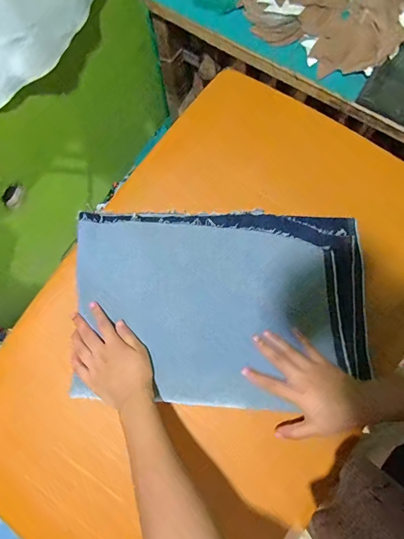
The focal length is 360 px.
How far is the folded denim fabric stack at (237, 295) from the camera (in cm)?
50.5
